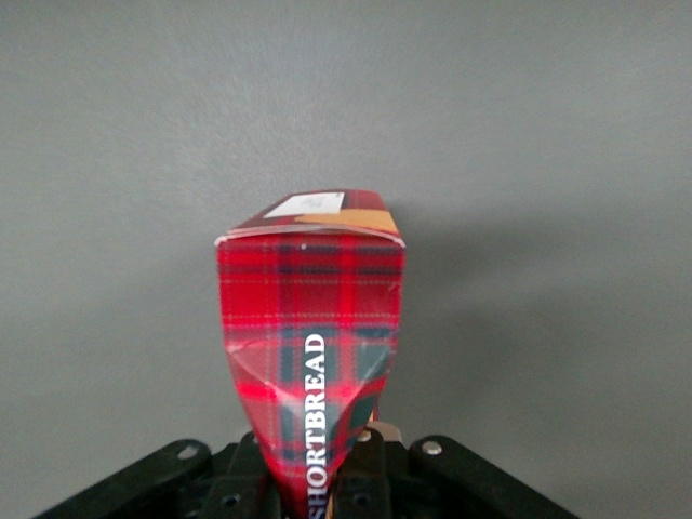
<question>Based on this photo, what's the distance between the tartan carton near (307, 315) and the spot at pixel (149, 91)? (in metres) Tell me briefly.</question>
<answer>Around 0.218 metres, point to point.</answer>
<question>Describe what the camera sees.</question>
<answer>A red plaid box labelled SHORTBREAD is at the black gripper's jaws, in front of a plain grey surface with a soft shadow to the right.</answer>
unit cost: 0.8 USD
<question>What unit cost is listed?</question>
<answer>The listed unit cost is 0.8 USD.</answer>
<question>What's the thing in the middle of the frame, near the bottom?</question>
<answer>a red tartan shortbread box</answer>
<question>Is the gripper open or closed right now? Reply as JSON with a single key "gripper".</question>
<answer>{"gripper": "closed"}</answer>
